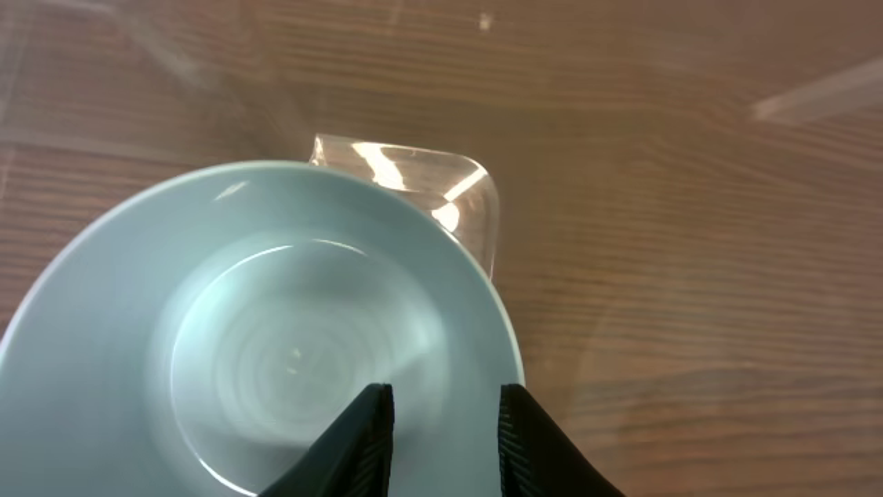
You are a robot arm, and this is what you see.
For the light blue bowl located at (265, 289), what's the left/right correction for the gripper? Left by 5.3 cm.
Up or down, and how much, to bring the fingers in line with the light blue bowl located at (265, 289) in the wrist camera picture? Up by 0.2 cm.
